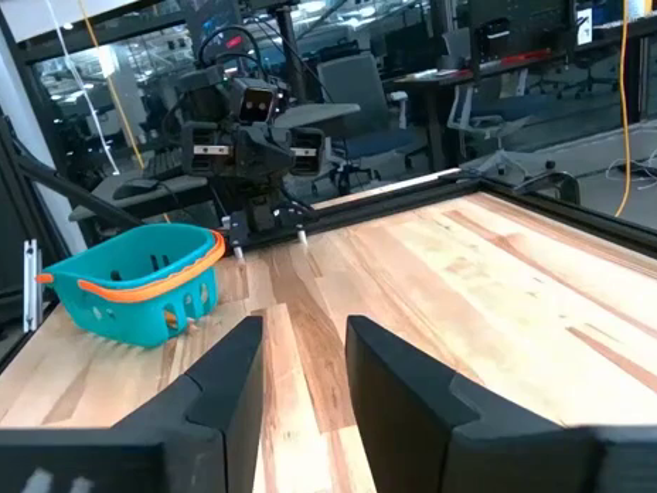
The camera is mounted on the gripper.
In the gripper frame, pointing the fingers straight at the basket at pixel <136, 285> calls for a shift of 0.14 m to the left and 0.14 m down.
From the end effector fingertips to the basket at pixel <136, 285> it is 0.38 m.
